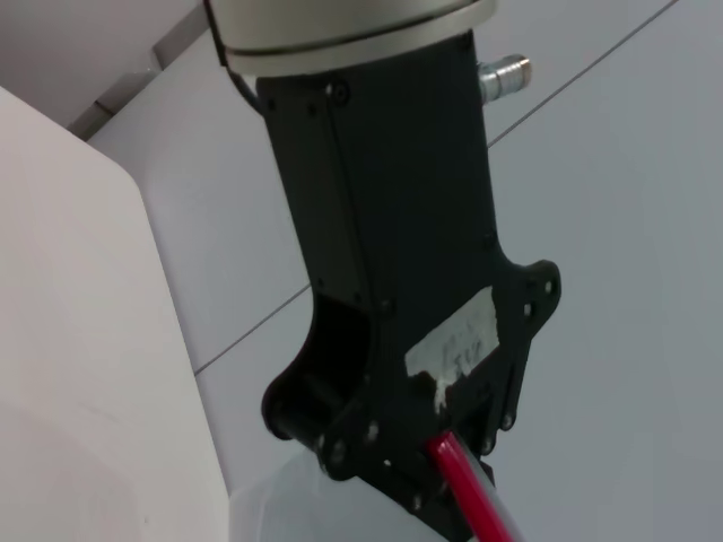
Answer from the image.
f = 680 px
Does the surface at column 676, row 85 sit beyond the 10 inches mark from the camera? yes
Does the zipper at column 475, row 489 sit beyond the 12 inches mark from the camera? no
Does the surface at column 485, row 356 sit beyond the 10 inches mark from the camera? no
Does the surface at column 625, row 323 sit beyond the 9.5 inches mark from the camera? yes
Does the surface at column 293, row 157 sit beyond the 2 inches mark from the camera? yes
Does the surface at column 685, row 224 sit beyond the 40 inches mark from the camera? no
